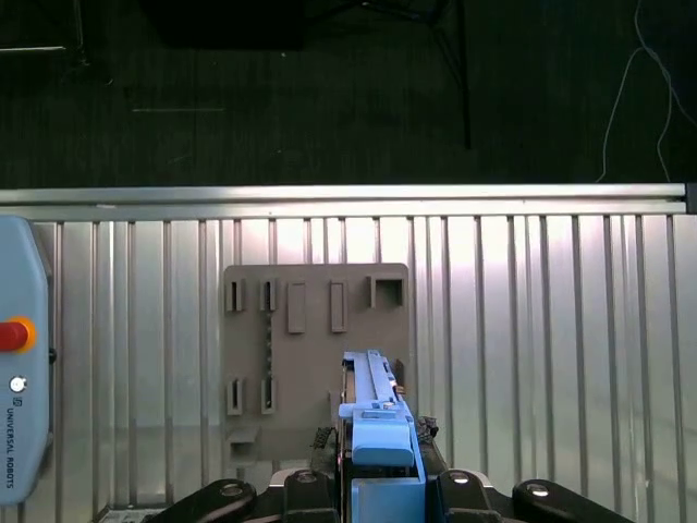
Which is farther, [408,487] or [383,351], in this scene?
[383,351]

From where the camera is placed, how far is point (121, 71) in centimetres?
128.1

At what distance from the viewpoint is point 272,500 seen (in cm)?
10.7

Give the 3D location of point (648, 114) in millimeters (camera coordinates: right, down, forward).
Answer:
(968, -490, 1370)

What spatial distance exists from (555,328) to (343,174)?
0.92 metres

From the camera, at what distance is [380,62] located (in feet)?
4.34

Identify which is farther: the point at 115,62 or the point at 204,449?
the point at 115,62

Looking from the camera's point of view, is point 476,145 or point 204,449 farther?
point 476,145

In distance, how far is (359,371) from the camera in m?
0.22

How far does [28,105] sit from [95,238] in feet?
3.67

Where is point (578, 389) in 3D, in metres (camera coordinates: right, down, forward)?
(0.273, 0.144, 0.505)

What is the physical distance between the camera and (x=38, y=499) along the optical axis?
0.47m

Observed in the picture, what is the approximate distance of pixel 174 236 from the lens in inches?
19.08

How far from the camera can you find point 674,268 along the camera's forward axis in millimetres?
516

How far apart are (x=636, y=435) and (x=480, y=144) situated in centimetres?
101.2

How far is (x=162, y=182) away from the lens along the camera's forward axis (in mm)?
1289

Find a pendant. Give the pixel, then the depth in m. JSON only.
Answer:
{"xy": [16, 391], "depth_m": 0.430}

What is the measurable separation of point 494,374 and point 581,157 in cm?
112.5
